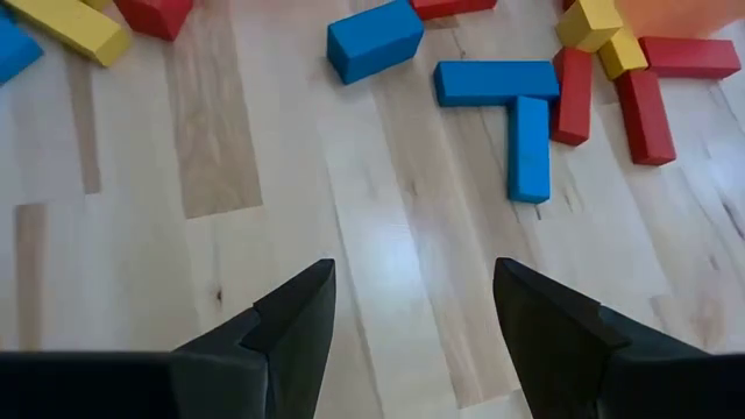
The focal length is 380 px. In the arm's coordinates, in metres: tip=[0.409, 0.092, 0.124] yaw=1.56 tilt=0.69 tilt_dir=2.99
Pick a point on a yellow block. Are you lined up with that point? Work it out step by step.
Yellow block: at (94, 35)
Where the gripper would land if lowered straight down: (370, 308)
Offset right in the image: about -0.175 m
Offset up in the image: about 0.157 m
Image right, in the arm's axes = (cos(yaw), sin(yaw)) = (cos(1.56), sin(1.56)) = (0.011, 1.000)
Image up, in the arm's axes = (-sin(yaw), cos(yaw)) = (-1.000, 0.011)
Move = offset right * image right + offset up * image up = -0.175 * (0.011, 1.000) + 0.157 * (-1.000, 0.011) = (-0.159, -0.173) m
New position = tip + move = (0.409, 0.092) + (-0.159, -0.173) = (0.250, -0.081) m
Distance to move = sqrt((-0.159)^2 + (-0.173)^2) = 0.235 m
Lined up (within 0.02 m)? 0.235 >= 0.02, so no
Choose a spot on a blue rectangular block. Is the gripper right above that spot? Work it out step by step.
Blue rectangular block: at (529, 168)
Where the gripper would land if lowered straight down: (370, 308)
Offset right in the image: about 0.106 m
Offset up in the image: about 0.092 m
Image right, in the arm's axes = (cos(yaw), sin(yaw)) = (cos(1.56), sin(1.56)) = (0.011, 1.000)
Image up, in the arm's axes = (-sin(yaw), cos(yaw)) = (-1.000, 0.011)
Move = offset right * image right + offset up * image up = 0.106 * (0.011, 1.000) + 0.092 * (-1.000, 0.011) = (-0.091, 0.107) m
New position = tip + move = (0.409, 0.092) + (-0.091, 0.107) = (0.318, 0.199) m
Distance to move = sqrt((-0.091)^2 + 0.107^2) = 0.140 m
Lined up (within 0.02 m)? 0.140 >= 0.02, so no
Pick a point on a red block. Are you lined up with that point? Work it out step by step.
Red block: at (692, 58)
Where the gripper would land if lowered straight down: (370, 308)
Offset right in the image: about 0.264 m
Offset up in the image: about 0.203 m
Image right, in the arm's axes = (cos(yaw), sin(yaw)) = (cos(1.56), sin(1.56)) = (0.011, 1.000)
Image up, in the arm's axes = (-sin(yaw), cos(yaw)) = (-1.000, 0.011)
Move = offset right * image right + offset up * image up = 0.264 * (0.011, 1.000) + 0.203 * (-1.000, 0.011) = (-0.200, 0.266) m
New position = tip + move = (0.409, 0.092) + (-0.200, 0.266) = (0.209, 0.358) m
Distance to move = sqrt((-0.200)^2 + 0.266^2) = 0.333 m
Lined up (within 0.02 m)? 0.333 >= 0.02, so no
